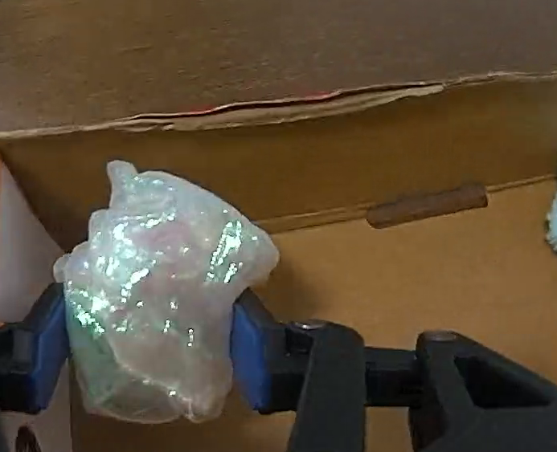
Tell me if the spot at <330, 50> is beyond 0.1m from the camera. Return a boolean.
true
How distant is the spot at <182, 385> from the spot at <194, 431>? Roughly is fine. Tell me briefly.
approx 0.06m
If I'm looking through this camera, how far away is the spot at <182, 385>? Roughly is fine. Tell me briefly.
The spot at <182, 385> sits about 0.13m away.
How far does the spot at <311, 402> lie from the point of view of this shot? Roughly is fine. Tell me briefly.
It's roughly 0.08m from the lens.
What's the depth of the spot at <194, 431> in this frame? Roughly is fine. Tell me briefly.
About 0.19m.
